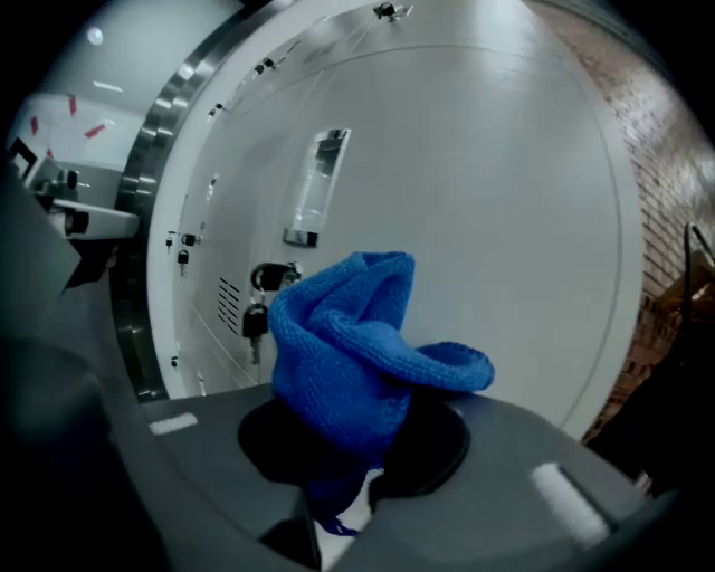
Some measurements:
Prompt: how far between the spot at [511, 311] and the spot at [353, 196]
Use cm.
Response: 12.1

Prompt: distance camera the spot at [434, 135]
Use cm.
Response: 8.6

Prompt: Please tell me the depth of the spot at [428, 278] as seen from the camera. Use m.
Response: 0.091

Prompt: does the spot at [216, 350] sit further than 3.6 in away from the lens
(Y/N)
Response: Y

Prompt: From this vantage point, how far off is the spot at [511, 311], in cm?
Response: 7.2

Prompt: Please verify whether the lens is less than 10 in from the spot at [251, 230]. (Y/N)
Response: Y

